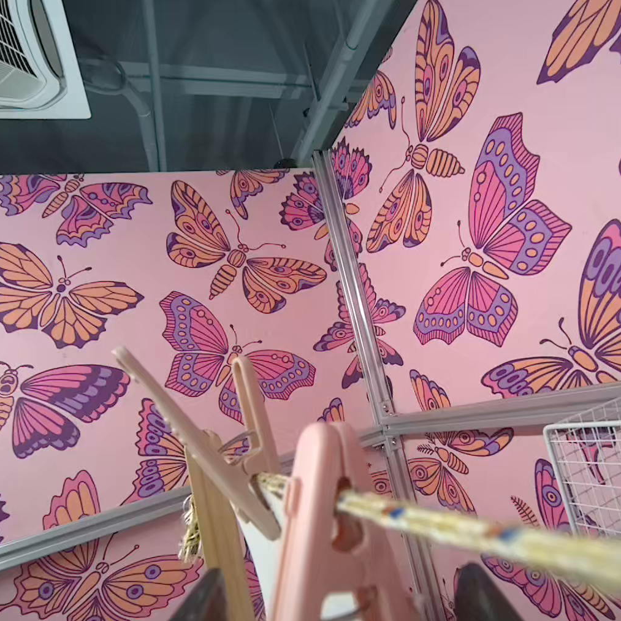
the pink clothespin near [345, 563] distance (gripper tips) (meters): 0.023
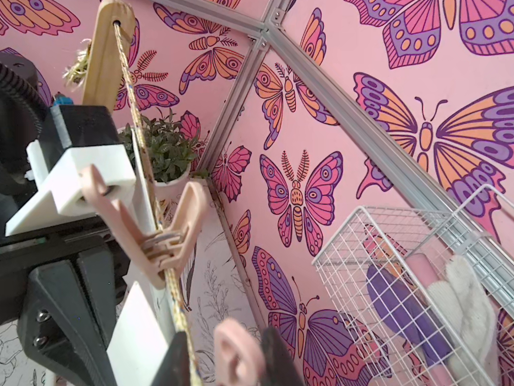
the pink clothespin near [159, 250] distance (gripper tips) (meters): 0.049
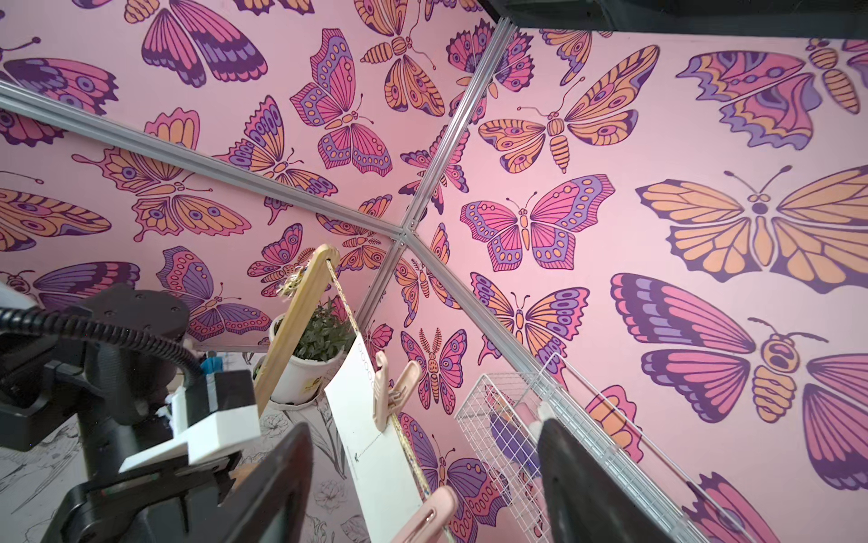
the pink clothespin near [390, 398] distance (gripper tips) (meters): 0.130
